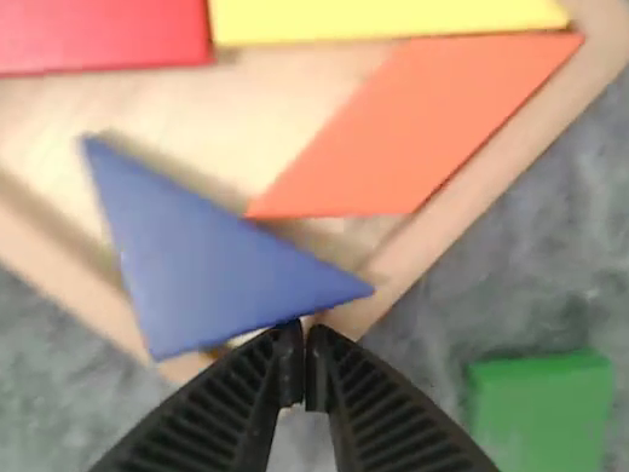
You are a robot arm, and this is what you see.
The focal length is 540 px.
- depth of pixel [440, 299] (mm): 131
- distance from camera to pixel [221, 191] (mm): 122
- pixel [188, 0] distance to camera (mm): 103
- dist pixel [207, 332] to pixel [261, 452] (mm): 27
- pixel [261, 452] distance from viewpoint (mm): 102
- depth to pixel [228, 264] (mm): 114
